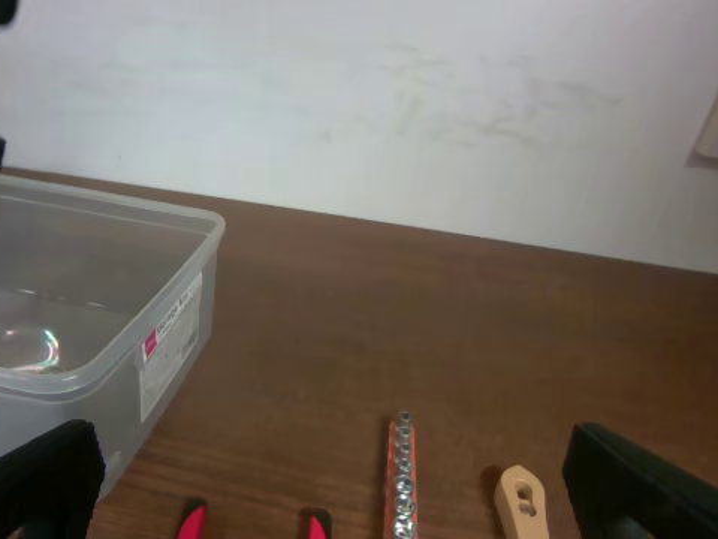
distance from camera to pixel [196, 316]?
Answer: approx. 31.3 centimeters
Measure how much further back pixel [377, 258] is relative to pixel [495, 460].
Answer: approx. 22.4 centimeters
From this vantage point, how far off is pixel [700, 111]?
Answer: approx. 54.3 centimeters
